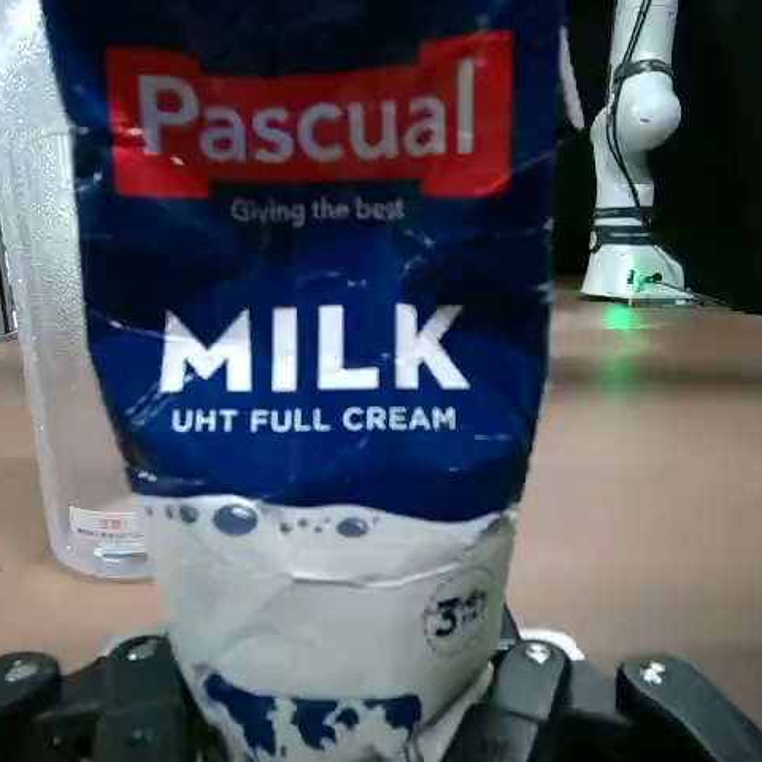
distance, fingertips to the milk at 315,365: 0.098 m
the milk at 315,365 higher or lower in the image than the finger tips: higher
